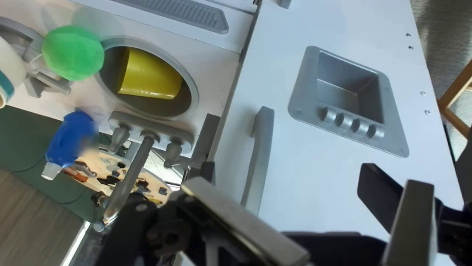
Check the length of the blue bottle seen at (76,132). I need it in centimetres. Maybe 13.0 centimetres.
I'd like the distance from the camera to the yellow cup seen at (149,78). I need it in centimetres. 38.9 centimetres.
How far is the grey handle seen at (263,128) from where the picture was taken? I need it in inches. Roughly 9.3 inches from the viewpoint.
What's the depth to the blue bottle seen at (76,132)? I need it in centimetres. Estimated at 49.0 centimetres.
